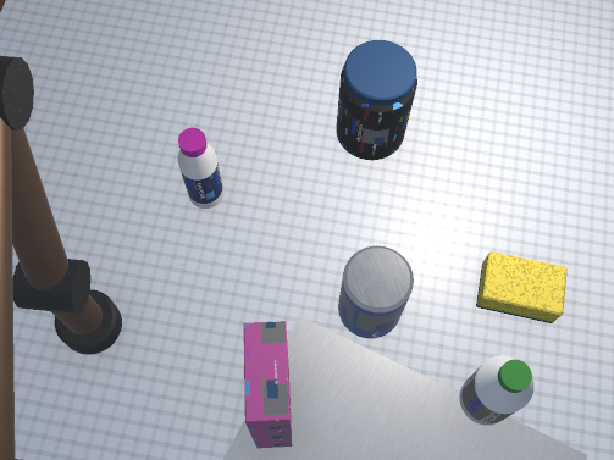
**Is the can at x=374, y=291 nearer than 200 centimeters to the camera or not?**
Yes

**From where this photo was taken, how far away is the sponge at x=521, y=287? Reply in plain English.**
The camera sees the sponge at x=521, y=287 at a depth of 82.4 centimeters.

**Estimate the true distance between the sponge at x=521, y=287 and the bottle at x=199, y=168. Reply in plain English.**
The distance of the sponge at x=521, y=287 from the bottle at x=199, y=168 is about 39.0 centimeters.

**Estimate depth: point x=532, y=405. Reply in plain English.**
From where the picture was taken, point x=532, y=405 is about 80.8 centimeters away.

**how far away is the can at x=374, y=291 from point x=388, y=314
Reply in plain English.**
A string stretched from point x=388, y=314 to the can at x=374, y=291 would measure 3.0 centimeters.

**Less than 100 centimeters between the lens and the bottle at x=199, y=168?**
Yes

